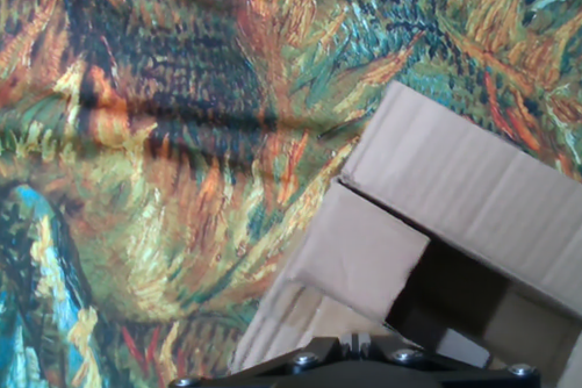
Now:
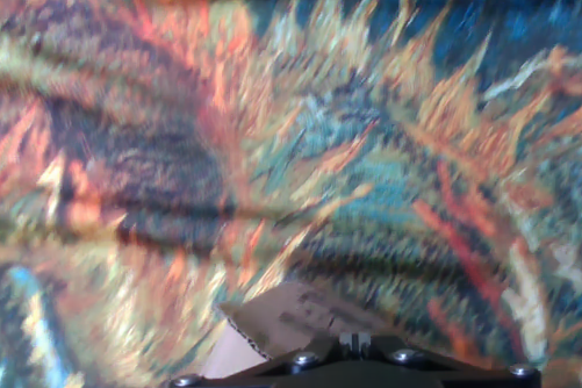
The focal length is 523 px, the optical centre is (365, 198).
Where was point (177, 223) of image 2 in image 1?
[213, 134]
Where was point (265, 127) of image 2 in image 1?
[308, 34]
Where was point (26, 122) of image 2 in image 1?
[40, 21]
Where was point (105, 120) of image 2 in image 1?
[133, 21]
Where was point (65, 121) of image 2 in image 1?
[87, 21]
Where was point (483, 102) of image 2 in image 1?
[530, 14]
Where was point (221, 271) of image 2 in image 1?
[259, 187]
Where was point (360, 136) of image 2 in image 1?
[407, 46]
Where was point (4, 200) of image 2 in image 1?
[14, 106]
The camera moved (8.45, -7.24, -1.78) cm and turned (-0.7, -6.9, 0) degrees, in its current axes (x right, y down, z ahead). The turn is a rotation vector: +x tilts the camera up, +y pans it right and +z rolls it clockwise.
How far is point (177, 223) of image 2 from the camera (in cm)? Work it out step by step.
Same point in image 1: (213, 134)
Lens distortion: small
Without the rotation = (213, 134) rotated by (0.7, 6.9, 0) degrees = (279, 129)
Parallax in x = 279 - 177 = 102 px
Pixels from centre = 279 - 365 = -86 px
Depth = (focal length · move right - pixels from centre · move ahead) / parallax = (523 · 8.45 - (-86) · (-1.78)) / 102 = (4419.35 - 153.08) / 102 = 4266.27 / 102 = 41.8 cm
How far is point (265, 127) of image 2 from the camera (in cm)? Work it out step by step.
Same point in image 1: (308, 34)
Lens distortion: small
Without the rotation = (308, 34) rotated by (0.7, 6.9, 0) degrees = (371, 28)
Parallax in x = 371 - 265 = 106 px
Pixels from centre = 371 - 365 = 6 px
Depth = (focal length · move right - pixels from centre · move ahead) / parallax = (523 · 8.45 - 6 · (-1.78)) / 106 = (4419.35 - (-10.68)) / 106 = 4430.03 / 106 = 41.8 cm
